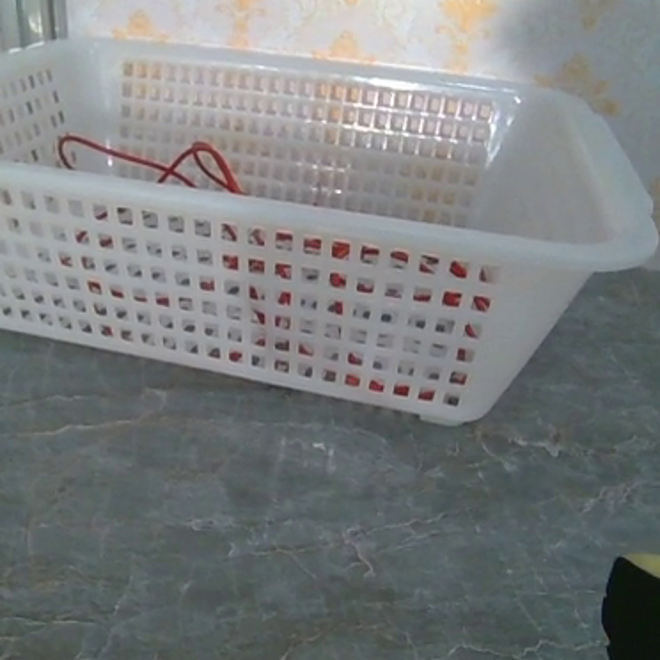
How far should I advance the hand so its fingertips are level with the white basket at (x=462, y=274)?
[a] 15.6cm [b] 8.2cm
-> a
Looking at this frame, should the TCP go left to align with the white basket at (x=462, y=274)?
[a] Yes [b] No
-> b
